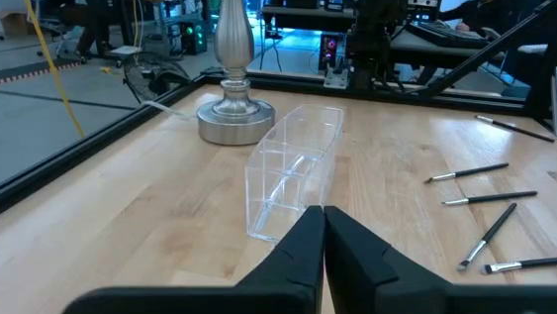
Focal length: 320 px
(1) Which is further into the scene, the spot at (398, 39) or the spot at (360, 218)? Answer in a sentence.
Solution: Depth comparison of the spot at (398, 39) and the spot at (360, 218): the farther is the spot at (398, 39).
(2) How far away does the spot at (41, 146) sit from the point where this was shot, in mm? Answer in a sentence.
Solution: The camera sees the spot at (41, 146) at a depth of 2318 millimetres.
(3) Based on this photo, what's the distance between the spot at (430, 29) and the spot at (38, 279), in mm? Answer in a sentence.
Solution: Measured in 3D, the distance from the spot at (430, 29) to the spot at (38, 279) is 1301 millimetres.
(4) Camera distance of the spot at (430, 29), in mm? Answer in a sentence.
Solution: In this image, the depth of the spot at (430, 29) is roughly 1158 millimetres.
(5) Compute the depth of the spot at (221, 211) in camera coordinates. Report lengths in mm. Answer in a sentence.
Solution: The z-distance from the camera to the spot at (221, 211) is 349 millimetres.
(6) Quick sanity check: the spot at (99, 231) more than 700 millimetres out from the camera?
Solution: nope
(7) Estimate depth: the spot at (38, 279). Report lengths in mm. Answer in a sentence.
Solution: From the viewpoint of this photo, the spot at (38, 279) is 263 millimetres away.
